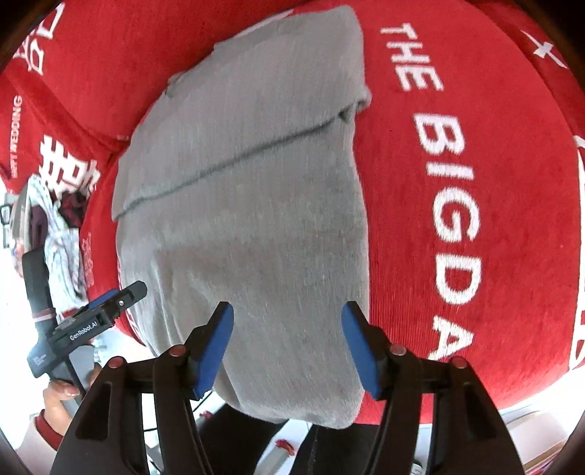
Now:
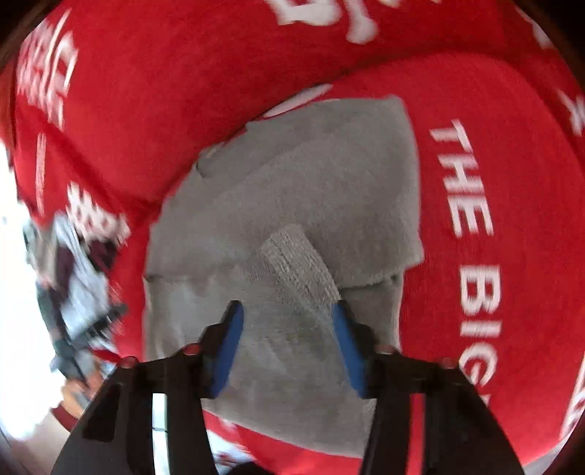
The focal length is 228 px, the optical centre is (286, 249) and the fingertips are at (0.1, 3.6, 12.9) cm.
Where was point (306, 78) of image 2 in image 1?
[272, 3]
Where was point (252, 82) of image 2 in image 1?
[221, 7]
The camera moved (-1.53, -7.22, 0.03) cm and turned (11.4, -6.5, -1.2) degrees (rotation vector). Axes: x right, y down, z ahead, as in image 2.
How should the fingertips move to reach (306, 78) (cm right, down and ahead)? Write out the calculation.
Same point in image 1: (272, 3)
Lens distortion: too large to triangulate
Depth ~ 21.3 cm
Right of the camera ~ 2.3 cm
Down from the camera ~ -20.4 cm
Offset = (right, down, depth) - fingertips = (2.3, -20.4, 21.3) - (0.1, 3.6, 12.9) = (2.2, -24.0, 8.4) cm
Between the fingers? no
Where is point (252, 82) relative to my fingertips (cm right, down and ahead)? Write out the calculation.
Same point in image 1: (221, 7)
Lens distortion: too large to triangulate
Depth ~ 20.6 cm
Right of the camera ~ -4.0 cm
Down from the camera ~ -19.3 cm
Offset = (right, down, depth) - fingertips = (-4.0, -19.3, 20.6) - (0.1, 3.6, 12.9) = (-4.1, -22.9, 7.7) cm
Between the fingers? no
